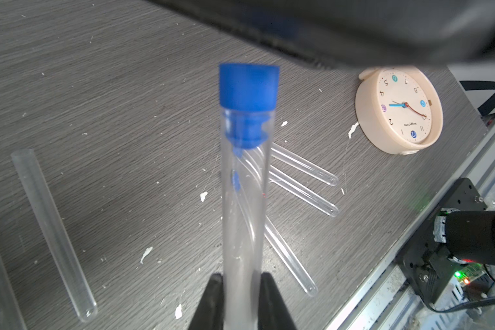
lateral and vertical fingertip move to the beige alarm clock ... Right: 23 centimeters, then up: 2 centimeters.
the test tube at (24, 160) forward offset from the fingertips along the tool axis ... 11 centimeters.
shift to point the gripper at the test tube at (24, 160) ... Left: 19 centimeters, then up: 0 centimeters.
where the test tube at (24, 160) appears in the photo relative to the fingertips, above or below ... Above.
